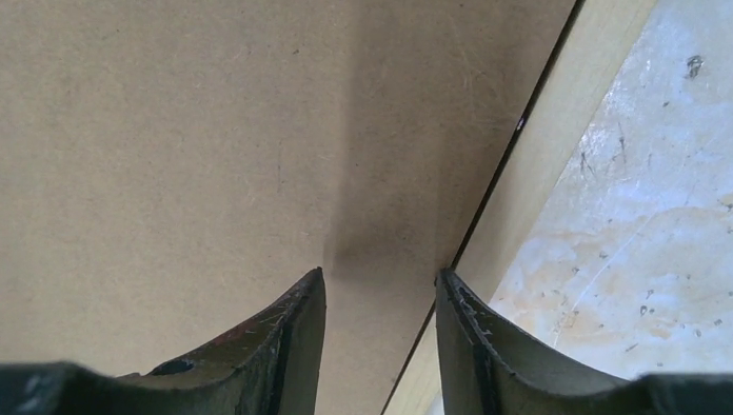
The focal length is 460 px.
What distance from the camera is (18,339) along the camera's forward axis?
8.75 inches

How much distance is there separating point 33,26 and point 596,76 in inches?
6.65

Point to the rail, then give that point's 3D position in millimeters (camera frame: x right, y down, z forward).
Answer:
(574, 116), at (58, -25, 124)

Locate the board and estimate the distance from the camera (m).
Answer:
[154, 116], 0.152 m

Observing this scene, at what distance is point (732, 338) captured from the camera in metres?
0.151

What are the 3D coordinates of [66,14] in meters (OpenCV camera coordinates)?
(-0.091, -0.059, 0.142)

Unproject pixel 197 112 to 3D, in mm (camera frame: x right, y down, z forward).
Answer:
(-53, -30, 147)

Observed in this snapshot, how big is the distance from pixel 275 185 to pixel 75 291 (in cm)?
11.2

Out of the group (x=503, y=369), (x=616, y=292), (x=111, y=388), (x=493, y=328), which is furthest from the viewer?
(x=616, y=292)

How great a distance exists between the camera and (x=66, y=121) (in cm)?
16.0

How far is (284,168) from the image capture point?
149 mm

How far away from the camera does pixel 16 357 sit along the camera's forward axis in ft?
0.748

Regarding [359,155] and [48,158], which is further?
[48,158]

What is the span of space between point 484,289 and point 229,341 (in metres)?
0.095

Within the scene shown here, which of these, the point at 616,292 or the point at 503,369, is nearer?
the point at 503,369

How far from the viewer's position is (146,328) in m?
0.198

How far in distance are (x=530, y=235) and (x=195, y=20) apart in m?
0.123

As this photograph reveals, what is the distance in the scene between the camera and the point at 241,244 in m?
0.167

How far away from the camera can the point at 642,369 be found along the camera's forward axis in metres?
0.165
